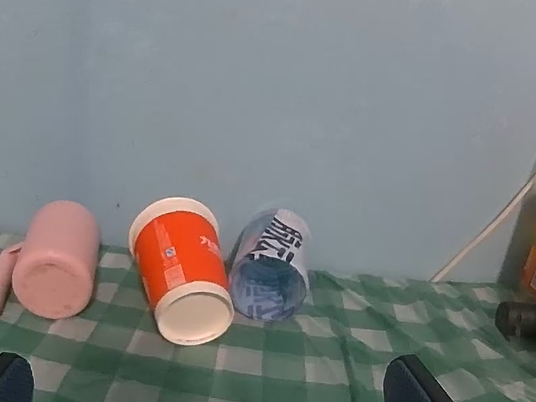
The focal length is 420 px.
Would the orange paper cup be narrow enough for fingers opened to 4.4cm?
nope
Moving the pink mug toward the orange paper cup: is that a move to the left or to the right in this view?
right
